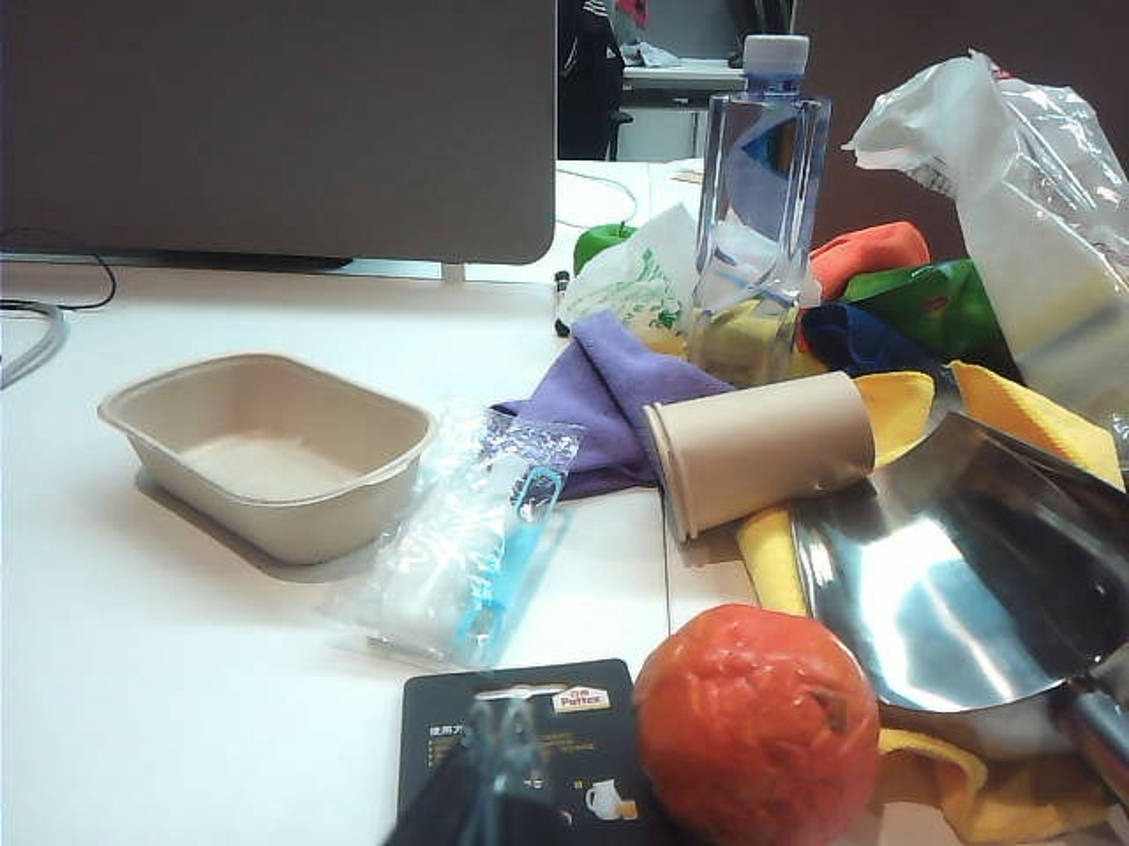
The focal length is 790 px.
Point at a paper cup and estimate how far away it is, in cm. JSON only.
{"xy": [761, 453], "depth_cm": 36.9}
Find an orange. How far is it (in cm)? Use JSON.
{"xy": [757, 723], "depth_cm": 22.5}
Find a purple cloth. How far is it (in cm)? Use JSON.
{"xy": [611, 395], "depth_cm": 46.8}
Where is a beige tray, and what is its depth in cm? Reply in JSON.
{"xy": [265, 450], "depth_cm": 47.6}
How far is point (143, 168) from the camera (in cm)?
72.3
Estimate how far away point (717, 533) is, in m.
0.414
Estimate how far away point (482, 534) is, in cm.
36.3
